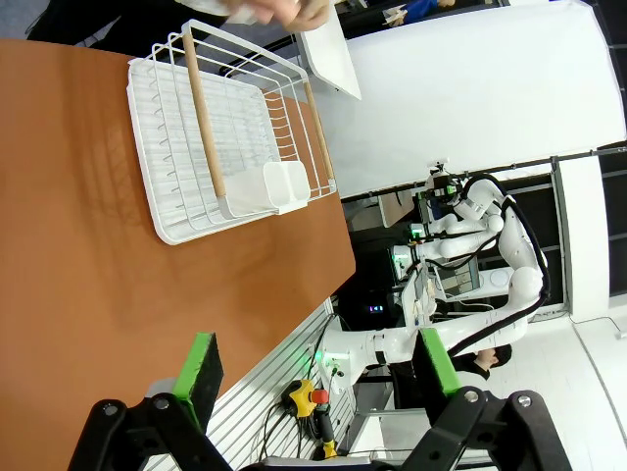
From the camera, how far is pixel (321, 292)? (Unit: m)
~0.964 m.

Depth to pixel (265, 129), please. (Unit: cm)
~82.1 cm.

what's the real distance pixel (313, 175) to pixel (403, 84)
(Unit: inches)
~34.7 in.

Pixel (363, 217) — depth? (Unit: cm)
~292.8 cm.

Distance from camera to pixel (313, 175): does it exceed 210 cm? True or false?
False.

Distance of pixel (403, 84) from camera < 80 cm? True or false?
False.

